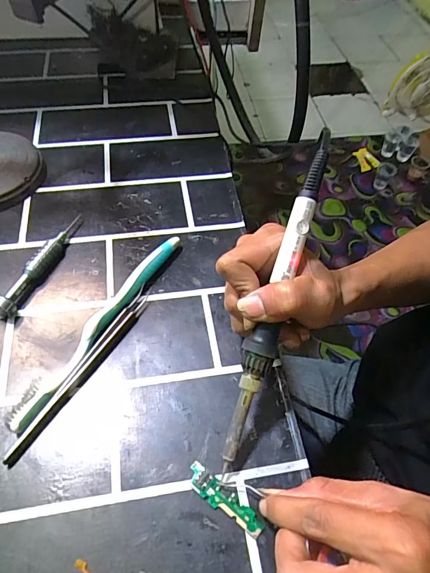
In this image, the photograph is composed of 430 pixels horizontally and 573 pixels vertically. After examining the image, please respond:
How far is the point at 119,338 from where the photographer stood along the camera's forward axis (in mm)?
300

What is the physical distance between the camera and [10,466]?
25.0cm

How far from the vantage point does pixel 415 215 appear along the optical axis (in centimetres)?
150.4

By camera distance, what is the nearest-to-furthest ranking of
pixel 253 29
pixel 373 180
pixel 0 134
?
pixel 0 134 < pixel 253 29 < pixel 373 180

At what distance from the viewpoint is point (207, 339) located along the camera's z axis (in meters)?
0.307

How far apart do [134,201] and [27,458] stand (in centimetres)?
23.7

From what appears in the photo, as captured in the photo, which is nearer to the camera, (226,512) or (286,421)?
(226,512)

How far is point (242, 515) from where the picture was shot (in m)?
0.238

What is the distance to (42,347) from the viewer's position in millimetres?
296

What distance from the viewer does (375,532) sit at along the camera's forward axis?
0.580 feet

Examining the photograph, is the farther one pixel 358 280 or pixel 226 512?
pixel 358 280

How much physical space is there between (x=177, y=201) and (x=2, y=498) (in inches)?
10.77

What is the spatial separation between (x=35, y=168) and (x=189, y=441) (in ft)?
0.955

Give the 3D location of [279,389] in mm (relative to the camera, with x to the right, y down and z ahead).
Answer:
(46, 73, 285)

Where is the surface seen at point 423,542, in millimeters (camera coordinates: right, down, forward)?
(87, 106, 167)

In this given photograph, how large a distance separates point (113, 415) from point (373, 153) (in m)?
1.770

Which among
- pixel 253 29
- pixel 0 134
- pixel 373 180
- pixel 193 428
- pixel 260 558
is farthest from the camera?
pixel 373 180

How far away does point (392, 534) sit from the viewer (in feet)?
0.564

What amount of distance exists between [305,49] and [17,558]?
1.515 feet

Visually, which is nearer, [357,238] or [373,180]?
[357,238]

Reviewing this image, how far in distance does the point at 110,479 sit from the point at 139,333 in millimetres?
102

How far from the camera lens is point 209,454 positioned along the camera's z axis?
25.9 cm

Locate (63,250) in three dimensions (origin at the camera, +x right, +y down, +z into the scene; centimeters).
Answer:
(-12.8, -3.0, 34.0)
